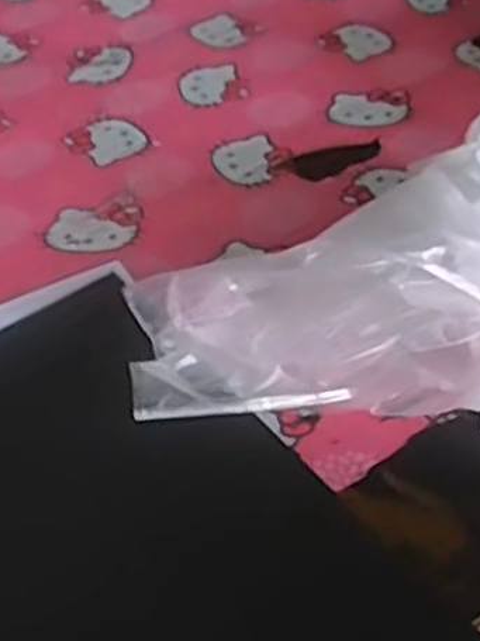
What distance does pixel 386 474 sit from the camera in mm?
605

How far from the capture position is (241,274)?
0.677 m

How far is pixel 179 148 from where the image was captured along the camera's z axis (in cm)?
93.5

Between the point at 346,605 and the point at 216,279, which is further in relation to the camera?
the point at 216,279

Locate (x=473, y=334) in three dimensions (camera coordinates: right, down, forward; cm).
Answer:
(17.1, 1.1, 65.4)

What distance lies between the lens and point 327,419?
645mm

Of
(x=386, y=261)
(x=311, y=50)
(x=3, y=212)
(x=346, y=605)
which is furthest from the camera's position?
(x=311, y=50)

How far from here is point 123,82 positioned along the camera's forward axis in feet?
3.450

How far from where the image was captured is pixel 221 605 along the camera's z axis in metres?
0.613

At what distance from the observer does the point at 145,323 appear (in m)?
0.679

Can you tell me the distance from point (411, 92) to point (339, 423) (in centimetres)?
48.5

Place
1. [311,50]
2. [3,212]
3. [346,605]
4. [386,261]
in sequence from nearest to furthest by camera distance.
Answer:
[346,605]
[386,261]
[3,212]
[311,50]

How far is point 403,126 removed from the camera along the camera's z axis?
94.3 cm

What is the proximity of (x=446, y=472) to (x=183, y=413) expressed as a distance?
184 mm

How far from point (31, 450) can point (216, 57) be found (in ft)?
1.980

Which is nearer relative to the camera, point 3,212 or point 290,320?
point 290,320

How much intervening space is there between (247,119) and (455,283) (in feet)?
1.322

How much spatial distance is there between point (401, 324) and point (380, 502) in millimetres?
140

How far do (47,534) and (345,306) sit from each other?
0.270 metres

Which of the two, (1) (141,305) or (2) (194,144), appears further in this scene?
(2) (194,144)

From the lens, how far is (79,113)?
1005 mm

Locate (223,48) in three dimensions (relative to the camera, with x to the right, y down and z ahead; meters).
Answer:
(-0.018, -0.311, 1.095)

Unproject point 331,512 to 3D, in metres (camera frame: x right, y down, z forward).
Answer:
(0.061, 0.128, 0.584)
